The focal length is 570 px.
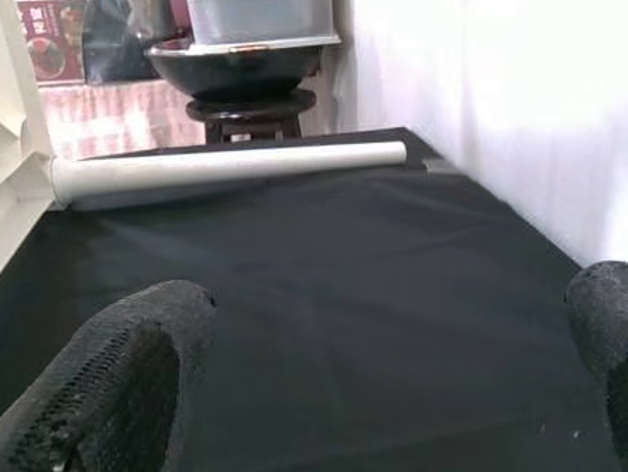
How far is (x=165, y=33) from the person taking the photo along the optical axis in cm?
141.8

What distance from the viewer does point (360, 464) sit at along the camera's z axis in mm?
268

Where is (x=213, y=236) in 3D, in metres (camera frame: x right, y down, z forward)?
(-0.089, 0.000, 0.522)

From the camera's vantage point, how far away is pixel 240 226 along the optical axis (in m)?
0.539

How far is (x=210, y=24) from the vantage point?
1.088 metres

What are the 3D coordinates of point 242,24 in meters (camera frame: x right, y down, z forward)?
(-0.135, -0.399, 1.092)

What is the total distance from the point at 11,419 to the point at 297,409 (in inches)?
9.96

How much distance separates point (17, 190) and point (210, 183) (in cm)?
18.8

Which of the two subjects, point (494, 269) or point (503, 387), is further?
point (494, 269)

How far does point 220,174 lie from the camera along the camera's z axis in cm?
64.6

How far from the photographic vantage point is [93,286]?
454 mm

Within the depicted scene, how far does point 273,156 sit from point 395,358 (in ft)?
1.239

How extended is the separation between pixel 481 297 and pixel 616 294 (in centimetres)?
31.8

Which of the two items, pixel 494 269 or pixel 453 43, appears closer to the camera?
pixel 494 269

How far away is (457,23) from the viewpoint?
2.039 ft

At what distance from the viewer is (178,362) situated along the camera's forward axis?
8.3 centimetres

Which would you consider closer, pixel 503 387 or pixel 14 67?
pixel 503 387
